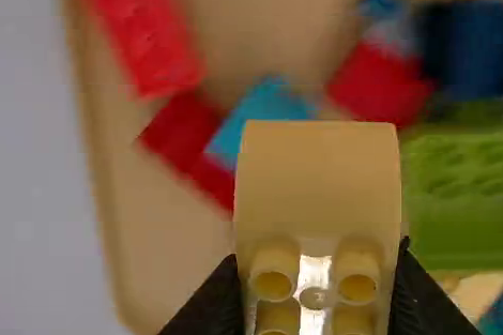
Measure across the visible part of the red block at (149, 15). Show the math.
Real size: about 3.1 cm
Edges: (108, 34), (174, 4)
Size in the image = sqrt((174 - 108)^2 + (34 - 4)^2) = 72 px
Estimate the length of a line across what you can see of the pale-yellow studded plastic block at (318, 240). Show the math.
Real size: about 3.1 cm
Edges: (235, 240), (398, 240)
Size in the image = 398 - 235 = 163 px
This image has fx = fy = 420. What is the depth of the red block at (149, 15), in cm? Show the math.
Depth = focal length * real size / size in the image = 420 * 3.1 / 72 = 18.1 cm
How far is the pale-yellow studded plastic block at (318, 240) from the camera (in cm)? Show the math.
Depth = focal length * real size / size in the image = 420 * 3.1 / 163 = 8.0 cm
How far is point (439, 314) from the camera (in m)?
0.07
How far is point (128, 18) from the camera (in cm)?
17.7
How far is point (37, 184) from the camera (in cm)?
24.4
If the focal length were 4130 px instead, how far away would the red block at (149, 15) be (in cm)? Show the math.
Depth = focal length * real size / size in the image = 4130 * 3.1 / 72 = 177.8 cm
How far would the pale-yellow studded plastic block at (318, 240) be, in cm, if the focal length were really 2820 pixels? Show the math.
Depth = focal length * real size / size in the image = 2820 * 3.1 / 163 = 53.6 cm
